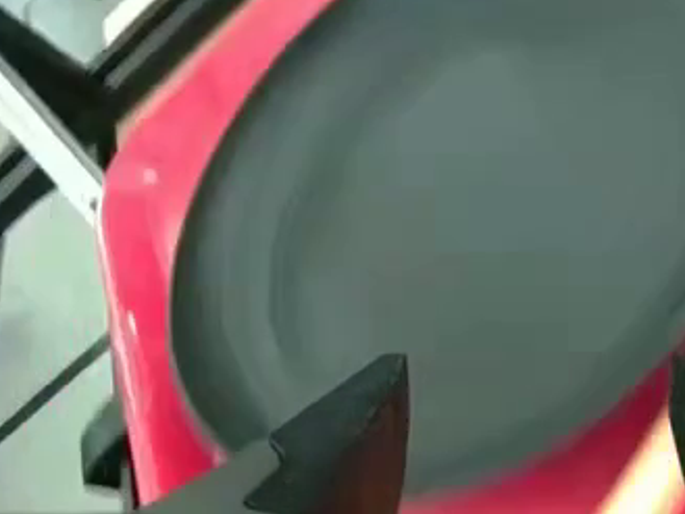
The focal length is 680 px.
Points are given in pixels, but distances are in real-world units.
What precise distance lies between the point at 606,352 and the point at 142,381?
0.681 ft

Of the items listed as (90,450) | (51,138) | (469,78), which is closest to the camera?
(469,78)

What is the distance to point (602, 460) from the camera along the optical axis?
6.82 inches

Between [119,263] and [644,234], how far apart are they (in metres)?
0.275

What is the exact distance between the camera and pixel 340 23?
1.027ft

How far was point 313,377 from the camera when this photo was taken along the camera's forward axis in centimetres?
24.8

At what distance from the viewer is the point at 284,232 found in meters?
0.296

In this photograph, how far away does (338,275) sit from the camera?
0.881ft

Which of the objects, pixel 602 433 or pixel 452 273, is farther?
pixel 452 273

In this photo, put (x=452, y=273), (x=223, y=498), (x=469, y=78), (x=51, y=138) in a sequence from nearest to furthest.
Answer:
(x=223, y=498) → (x=452, y=273) → (x=469, y=78) → (x=51, y=138)

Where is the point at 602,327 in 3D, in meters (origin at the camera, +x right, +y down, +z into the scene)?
(0.075, 0.020, 0.183)

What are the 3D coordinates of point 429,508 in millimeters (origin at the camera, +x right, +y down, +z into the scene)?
(27, 77, 204)

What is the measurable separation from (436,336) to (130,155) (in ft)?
0.893

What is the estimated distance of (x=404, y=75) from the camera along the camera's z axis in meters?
0.294

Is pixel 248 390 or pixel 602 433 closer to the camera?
pixel 602 433

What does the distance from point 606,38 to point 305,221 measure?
0.467ft

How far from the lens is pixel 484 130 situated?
9.98 inches

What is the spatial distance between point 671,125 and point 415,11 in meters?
0.140

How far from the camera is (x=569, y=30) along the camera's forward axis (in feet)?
0.790

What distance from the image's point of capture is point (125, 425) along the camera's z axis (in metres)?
0.325

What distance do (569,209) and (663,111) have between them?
4.3 centimetres

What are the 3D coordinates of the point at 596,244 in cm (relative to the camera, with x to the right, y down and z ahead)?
(7.8, -0.4, 19.7)
